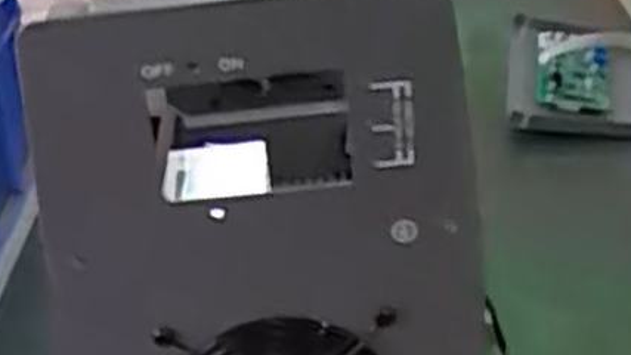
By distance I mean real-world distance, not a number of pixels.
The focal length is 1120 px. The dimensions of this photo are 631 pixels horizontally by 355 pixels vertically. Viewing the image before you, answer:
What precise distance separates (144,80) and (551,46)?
0.64 metres

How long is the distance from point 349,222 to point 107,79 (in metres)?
0.12

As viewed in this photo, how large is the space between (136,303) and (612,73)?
0.63 meters

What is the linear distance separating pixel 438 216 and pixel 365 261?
0.04 metres

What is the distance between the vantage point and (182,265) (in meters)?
0.52

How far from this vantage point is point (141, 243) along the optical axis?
512 mm

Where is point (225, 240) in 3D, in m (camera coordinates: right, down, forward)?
(-0.041, 0.028, 0.502)

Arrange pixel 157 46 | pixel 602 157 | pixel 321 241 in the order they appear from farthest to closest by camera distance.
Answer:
pixel 602 157 → pixel 321 241 → pixel 157 46

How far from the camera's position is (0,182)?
97.4 centimetres

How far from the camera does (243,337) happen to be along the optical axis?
539 millimetres

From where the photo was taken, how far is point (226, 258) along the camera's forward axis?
1.668 ft

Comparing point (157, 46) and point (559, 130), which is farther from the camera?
point (559, 130)

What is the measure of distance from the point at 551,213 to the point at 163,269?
45.4cm

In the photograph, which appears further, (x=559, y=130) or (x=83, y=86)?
(x=559, y=130)

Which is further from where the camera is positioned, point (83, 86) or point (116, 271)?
point (116, 271)

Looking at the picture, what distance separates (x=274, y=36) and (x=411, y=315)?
0.533 feet

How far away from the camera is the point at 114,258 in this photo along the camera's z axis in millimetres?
519

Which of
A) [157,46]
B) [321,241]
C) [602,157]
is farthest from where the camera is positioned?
[602,157]

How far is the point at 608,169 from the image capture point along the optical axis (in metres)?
0.95

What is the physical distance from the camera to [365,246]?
50.7 cm

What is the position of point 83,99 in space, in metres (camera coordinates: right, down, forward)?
(-0.099, -0.033, 0.474)

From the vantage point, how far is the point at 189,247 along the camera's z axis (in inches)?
20.08

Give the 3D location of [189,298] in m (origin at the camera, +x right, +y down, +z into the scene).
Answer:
(-0.060, 0.057, 0.529)
